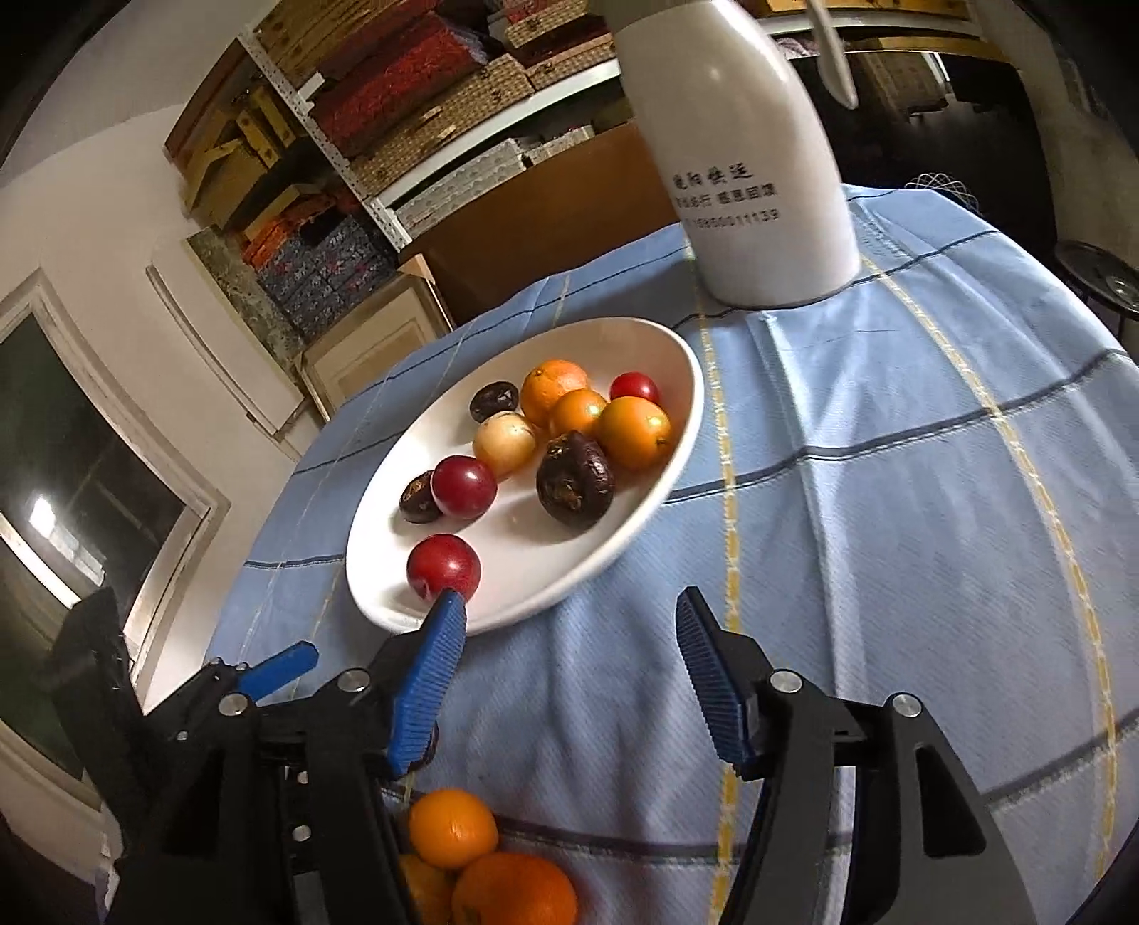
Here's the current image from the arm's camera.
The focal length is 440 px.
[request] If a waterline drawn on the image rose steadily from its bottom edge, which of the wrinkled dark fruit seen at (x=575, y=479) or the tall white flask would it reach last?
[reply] the tall white flask
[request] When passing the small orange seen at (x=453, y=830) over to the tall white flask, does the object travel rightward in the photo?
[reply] yes
